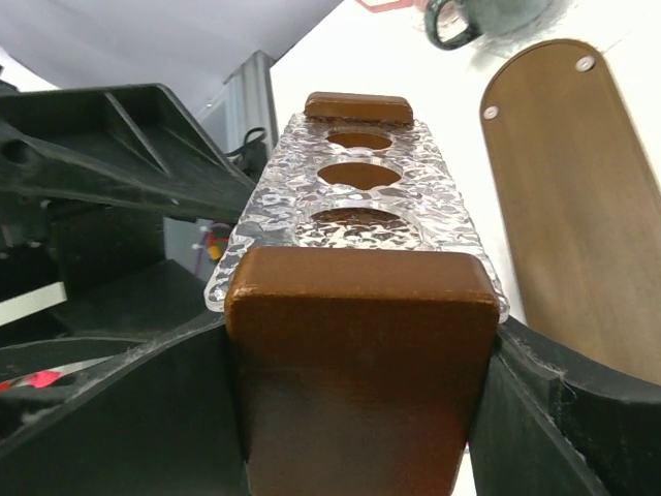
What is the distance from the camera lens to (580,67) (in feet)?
1.043

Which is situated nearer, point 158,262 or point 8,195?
point 8,195

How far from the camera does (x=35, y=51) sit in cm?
67.7

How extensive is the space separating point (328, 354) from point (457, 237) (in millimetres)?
56

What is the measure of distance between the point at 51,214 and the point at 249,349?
132 mm

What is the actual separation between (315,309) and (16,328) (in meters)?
0.158

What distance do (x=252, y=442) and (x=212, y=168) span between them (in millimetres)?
105

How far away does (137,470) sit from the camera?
0.068 meters

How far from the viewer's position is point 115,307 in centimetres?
20.9

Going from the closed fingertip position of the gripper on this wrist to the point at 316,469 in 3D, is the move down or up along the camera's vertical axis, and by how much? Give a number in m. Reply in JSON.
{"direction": "down", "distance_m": 0.042}

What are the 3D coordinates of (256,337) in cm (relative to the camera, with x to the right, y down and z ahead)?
(-1.6, 2.0, 10.2)

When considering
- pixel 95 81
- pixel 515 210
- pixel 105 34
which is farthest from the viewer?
pixel 95 81

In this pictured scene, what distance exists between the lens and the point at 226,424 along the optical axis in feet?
0.341

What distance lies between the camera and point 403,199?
14.9 cm

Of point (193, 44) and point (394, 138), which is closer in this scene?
point (394, 138)

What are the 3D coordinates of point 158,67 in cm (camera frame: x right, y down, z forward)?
(-27.1, -28.6, 72.6)

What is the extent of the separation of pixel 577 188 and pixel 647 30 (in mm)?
146

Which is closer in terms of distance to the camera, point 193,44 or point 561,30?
point 561,30

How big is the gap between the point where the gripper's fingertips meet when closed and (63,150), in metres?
0.110

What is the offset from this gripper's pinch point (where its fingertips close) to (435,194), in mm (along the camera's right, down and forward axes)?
(27, -36, 4)

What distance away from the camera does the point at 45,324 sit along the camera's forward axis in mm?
196

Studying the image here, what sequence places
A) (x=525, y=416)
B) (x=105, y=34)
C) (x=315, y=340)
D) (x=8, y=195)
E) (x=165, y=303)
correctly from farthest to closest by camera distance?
(x=105, y=34) → (x=165, y=303) → (x=8, y=195) → (x=315, y=340) → (x=525, y=416)

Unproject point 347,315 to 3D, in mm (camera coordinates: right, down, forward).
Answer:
(4, 15, 98)

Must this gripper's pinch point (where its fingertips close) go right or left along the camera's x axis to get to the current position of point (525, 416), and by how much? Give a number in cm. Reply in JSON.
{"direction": "right", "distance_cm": 2.6}

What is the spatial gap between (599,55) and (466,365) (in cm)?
31.8

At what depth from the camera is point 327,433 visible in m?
0.114

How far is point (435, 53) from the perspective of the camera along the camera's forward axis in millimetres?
461
